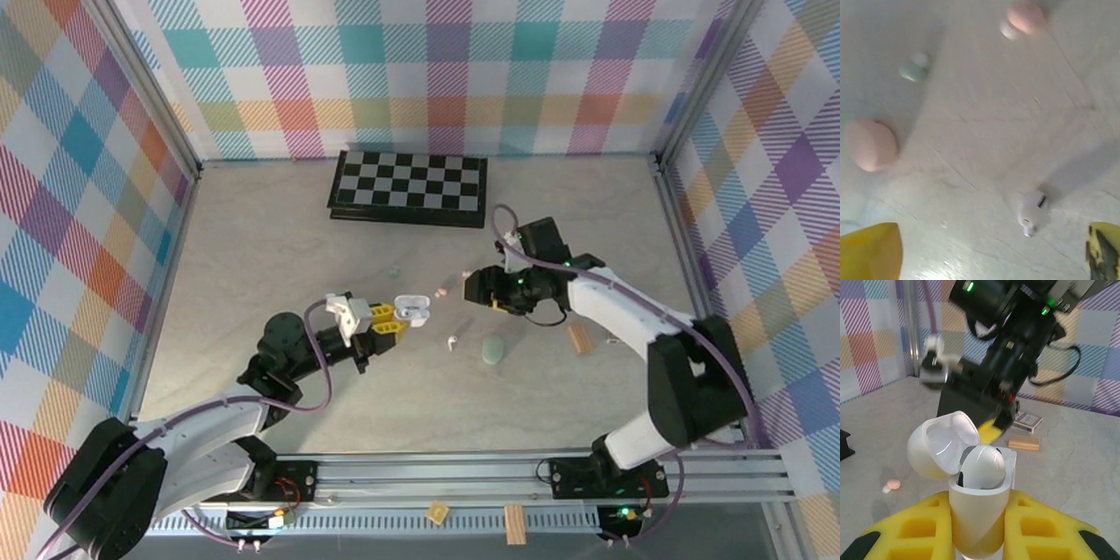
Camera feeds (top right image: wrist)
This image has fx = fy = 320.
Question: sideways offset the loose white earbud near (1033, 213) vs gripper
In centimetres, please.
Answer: Right by 2.7 cm

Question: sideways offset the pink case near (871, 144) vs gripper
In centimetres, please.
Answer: Left by 10.1 cm

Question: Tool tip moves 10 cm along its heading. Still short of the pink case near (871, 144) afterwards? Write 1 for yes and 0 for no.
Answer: 1

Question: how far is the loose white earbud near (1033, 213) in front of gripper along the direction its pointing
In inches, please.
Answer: Approx. 3.5 in

